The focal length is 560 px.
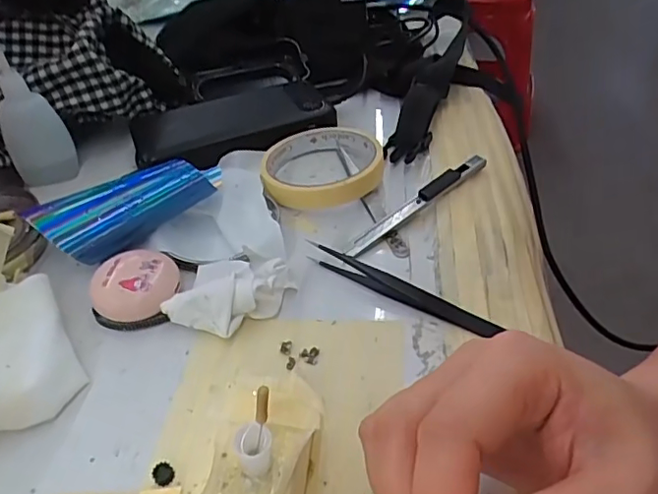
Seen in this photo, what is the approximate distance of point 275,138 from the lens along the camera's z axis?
0.429 meters

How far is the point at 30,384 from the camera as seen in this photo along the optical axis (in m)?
0.268

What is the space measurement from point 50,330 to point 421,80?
0.347 metres

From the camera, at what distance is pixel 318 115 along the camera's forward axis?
0.436 metres

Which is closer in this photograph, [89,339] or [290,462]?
[290,462]

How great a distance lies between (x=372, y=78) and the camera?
20.40 inches

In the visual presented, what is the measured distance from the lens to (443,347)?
0.289 meters

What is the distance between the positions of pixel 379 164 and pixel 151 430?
0.219m

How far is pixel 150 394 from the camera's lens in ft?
0.909

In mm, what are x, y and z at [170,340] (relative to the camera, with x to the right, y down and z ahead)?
(-86, 51, 302)

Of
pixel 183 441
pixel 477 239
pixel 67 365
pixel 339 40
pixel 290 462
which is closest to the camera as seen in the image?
pixel 290 462

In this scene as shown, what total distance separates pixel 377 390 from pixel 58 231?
20.4cm

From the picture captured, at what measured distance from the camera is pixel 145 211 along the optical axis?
1.083ft

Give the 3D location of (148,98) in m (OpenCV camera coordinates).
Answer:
(-0.150, -0.122, 0.461)

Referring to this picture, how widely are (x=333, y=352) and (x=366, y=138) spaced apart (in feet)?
0.609

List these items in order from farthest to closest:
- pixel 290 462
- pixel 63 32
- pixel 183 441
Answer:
pixel 63 32, pixel 183 441, pixel 290 462

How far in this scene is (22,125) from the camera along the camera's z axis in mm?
403

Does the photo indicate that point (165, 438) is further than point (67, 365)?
No

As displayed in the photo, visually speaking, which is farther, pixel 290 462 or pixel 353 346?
pixel 353 346

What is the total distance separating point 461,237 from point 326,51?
0.932ft

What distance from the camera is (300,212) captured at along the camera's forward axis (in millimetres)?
381

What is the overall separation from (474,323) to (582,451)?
129 mm

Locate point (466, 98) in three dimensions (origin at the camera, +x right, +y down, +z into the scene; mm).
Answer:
(120, -129, 485)
